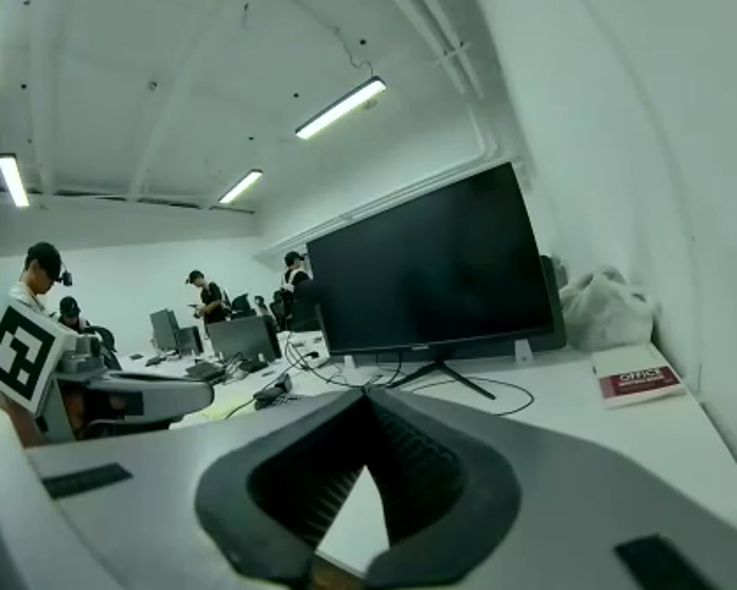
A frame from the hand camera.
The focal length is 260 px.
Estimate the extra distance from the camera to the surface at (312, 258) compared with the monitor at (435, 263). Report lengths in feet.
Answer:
0.7 ft
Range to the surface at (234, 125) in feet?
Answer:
8.8 ft
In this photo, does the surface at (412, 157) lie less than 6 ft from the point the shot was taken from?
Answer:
Nope
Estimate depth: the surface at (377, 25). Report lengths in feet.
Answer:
5.7 ft
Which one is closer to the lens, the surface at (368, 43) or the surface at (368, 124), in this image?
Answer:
The surface at (368, 43)
